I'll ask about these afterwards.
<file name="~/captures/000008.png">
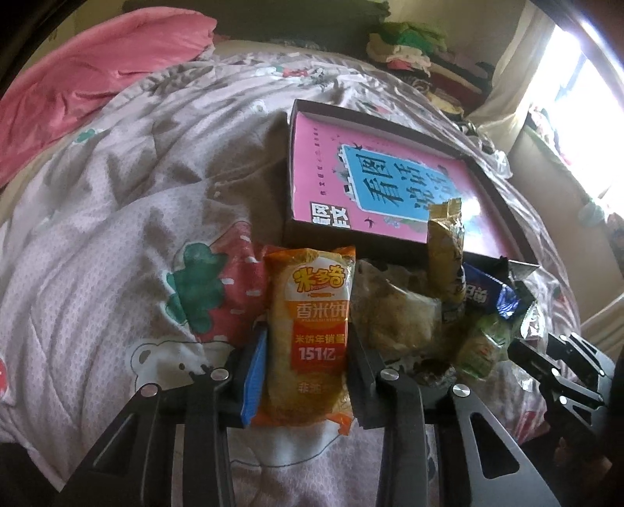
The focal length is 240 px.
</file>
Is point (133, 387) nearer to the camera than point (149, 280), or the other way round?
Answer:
Point (133, 387).
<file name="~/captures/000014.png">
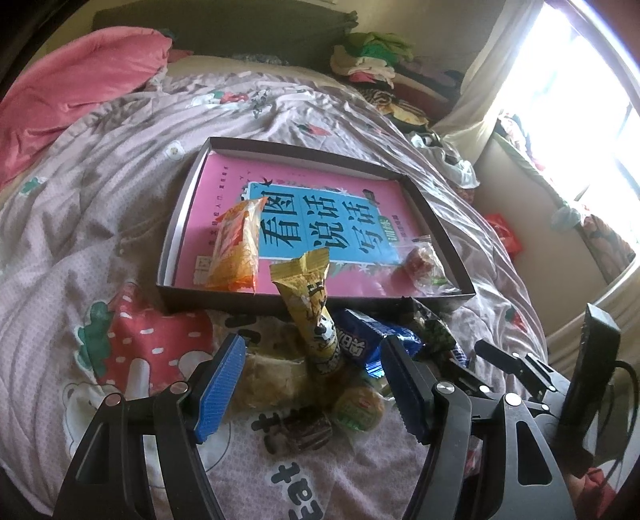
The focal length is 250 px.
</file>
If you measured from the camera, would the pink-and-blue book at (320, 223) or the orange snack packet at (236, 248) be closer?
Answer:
The orange snack packet.
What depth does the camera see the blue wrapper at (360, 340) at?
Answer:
Around 156 mm.
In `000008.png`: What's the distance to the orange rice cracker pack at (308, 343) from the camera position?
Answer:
Around 105 mm.
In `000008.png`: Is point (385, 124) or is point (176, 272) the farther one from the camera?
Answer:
Point (385, 124).
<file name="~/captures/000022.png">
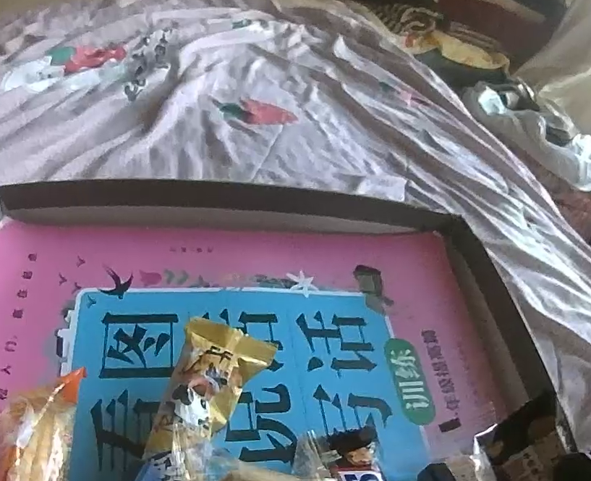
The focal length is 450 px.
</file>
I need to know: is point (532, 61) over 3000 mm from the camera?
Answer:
No.
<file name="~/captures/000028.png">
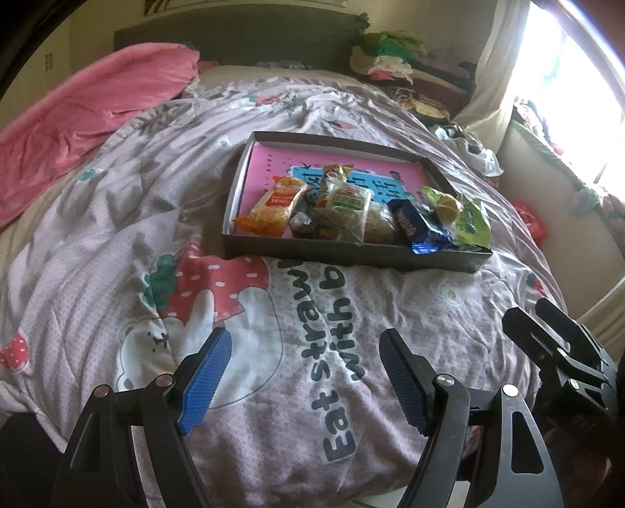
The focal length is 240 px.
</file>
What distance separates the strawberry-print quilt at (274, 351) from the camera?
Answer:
Around 169 mm.
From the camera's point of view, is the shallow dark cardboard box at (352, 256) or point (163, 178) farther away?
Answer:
Point (163, 178).
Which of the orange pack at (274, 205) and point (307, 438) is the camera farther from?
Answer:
The orange pack at (274, 205).
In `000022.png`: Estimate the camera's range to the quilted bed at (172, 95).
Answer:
Around 406 mm.
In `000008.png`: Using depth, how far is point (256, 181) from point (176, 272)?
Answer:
Around 96 mm.
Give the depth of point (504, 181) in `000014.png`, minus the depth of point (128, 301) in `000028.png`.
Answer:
1069 mm.
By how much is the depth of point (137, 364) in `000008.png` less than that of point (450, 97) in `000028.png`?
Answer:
1097 mm.
